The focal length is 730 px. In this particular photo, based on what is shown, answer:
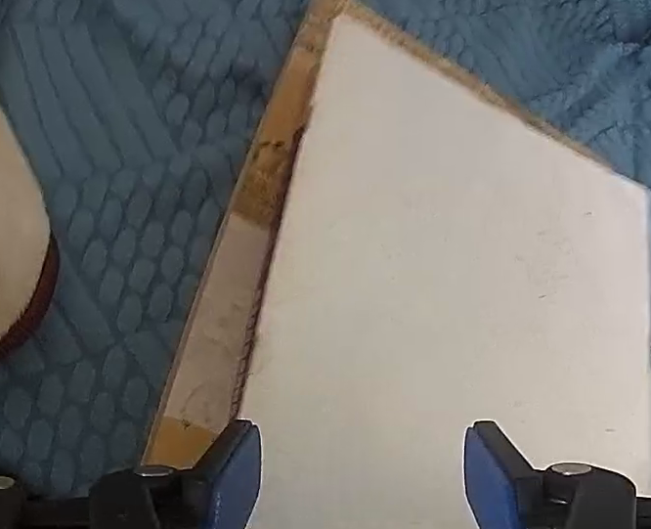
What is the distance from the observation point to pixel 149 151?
26.5 cm

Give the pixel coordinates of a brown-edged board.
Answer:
[272, 154]

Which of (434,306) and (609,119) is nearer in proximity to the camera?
(434,306)

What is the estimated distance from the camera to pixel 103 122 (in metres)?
0.260

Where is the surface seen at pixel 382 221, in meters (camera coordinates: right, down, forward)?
(0.019, -0.015, 0.248)

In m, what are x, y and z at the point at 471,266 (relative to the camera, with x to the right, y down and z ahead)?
(0.053, 0.001, 0.262)

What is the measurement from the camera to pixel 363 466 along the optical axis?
0.703 ft

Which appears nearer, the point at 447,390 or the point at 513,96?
the point at 447,390

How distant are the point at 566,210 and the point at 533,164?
0.024 metres

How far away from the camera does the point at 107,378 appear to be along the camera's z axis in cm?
22.8

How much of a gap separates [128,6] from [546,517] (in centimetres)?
25.8

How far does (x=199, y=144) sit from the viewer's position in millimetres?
277

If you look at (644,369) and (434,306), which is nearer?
(434,306)

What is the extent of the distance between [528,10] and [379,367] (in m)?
0.280

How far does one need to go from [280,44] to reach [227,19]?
26 mm

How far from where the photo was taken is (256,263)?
0.865 feet

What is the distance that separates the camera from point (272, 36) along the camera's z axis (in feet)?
1.027

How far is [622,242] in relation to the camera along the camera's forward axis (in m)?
0.309
